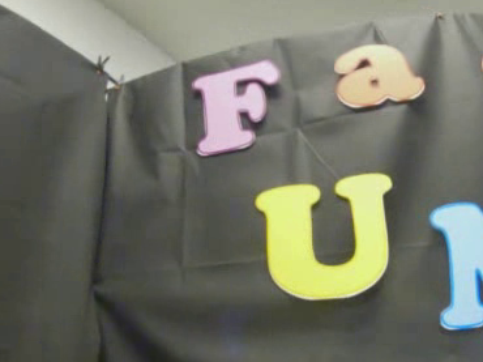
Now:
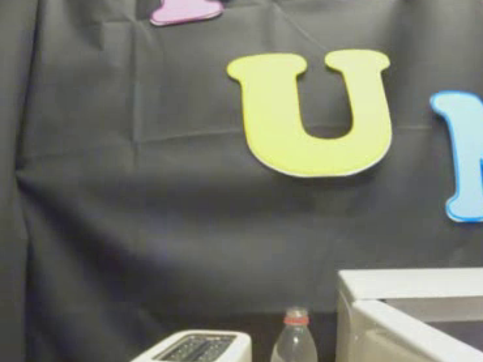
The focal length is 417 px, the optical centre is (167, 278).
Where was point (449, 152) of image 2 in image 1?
[446, 265]
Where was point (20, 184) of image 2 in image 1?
[95, 296]
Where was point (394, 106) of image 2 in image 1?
[396, 226]
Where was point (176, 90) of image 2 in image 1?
[216, 220]
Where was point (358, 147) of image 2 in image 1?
[360, 270]
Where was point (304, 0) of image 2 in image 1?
[322, 123]
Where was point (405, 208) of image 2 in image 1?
[403, 320]
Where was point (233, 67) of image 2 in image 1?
[260, 199]
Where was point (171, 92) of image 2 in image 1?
[213, 222]
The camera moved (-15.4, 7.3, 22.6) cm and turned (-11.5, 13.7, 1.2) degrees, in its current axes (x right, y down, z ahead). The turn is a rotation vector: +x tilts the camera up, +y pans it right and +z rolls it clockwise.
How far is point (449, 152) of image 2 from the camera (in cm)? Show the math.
Match in image 1: (446, 265)
Lens distortion: too large to triangulate
Estimated depth ≈ 68.8 cm
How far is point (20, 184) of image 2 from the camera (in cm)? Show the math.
Match in image 1: (95, 296)
Lens distortion: too large to triangulate
Estimated depth ≈ 89.9 cm
